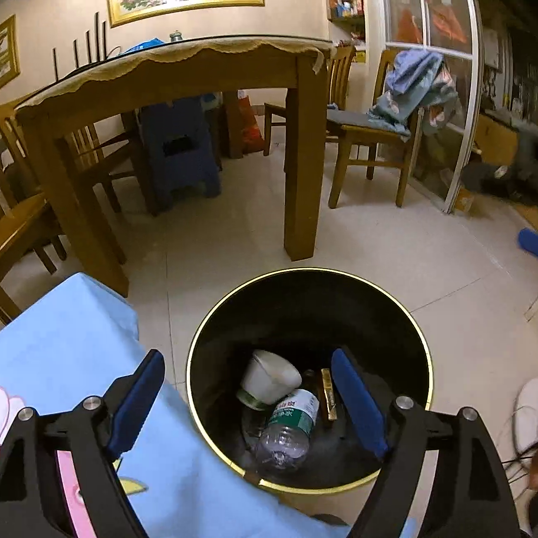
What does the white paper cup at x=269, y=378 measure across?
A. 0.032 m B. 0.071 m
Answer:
B. 0.071 m
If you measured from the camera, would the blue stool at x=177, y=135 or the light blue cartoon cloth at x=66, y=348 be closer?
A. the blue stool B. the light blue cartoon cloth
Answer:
B. the light blue cartoon cloth
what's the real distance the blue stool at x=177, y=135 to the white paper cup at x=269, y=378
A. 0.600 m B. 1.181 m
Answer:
B. 1.181 m
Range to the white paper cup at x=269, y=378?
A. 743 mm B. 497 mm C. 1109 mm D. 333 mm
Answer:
D. 333 mm
